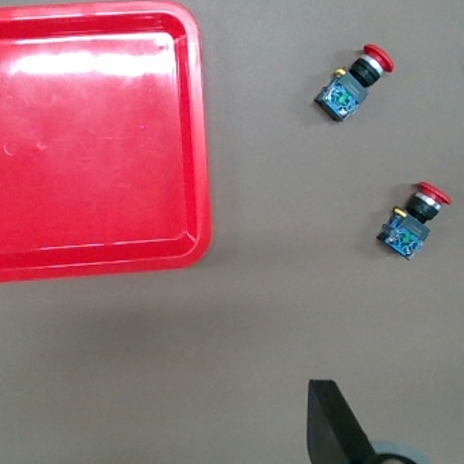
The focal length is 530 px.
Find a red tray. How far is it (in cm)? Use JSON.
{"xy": [34, 141], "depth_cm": 53.4}
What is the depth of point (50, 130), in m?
0.534
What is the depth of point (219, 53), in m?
0.536
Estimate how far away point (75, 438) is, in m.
0.573
